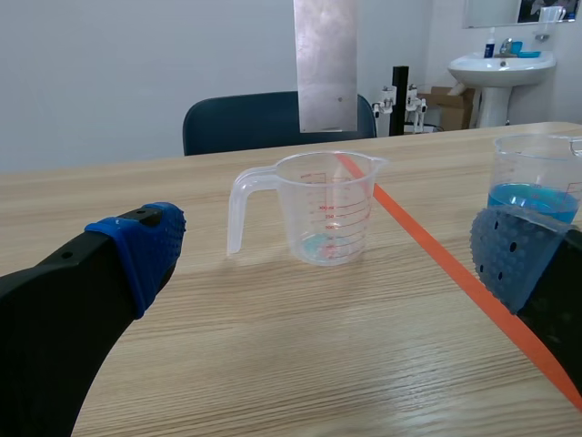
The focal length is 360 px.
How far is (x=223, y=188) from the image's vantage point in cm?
51.9

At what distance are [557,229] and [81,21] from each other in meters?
1.373

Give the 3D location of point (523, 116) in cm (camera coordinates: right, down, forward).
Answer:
(157.4, -74.7, 243.1)

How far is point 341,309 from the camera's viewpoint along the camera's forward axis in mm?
278

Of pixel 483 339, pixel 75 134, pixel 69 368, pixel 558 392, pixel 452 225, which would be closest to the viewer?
pixel 69 368

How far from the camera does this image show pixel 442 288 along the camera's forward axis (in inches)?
11.66

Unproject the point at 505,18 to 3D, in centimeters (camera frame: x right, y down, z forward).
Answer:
(150.0, -146.6, 251.4)

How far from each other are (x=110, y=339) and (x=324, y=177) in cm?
29.6

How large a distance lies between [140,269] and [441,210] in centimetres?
39.4

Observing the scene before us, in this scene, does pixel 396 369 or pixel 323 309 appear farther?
pixel 323 309

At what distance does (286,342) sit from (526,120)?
9.259 ft

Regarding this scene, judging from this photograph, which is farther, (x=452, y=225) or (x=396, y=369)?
(x=452, y=225)

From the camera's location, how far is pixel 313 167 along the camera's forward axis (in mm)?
356

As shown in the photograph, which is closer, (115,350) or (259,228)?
(115,350)

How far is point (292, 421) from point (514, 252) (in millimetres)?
160

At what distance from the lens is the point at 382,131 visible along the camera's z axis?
2151mm

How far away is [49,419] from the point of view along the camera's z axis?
0.214 ft

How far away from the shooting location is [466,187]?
0.482 metres

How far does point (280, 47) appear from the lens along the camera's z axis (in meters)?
1.408

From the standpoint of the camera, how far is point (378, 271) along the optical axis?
12.60 inches

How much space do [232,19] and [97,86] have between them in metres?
0.523

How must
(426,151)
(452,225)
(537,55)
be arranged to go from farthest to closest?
(537,55)
(426,151)
(452,225)

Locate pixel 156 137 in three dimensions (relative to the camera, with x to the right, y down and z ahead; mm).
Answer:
(-503, -322, 1306)
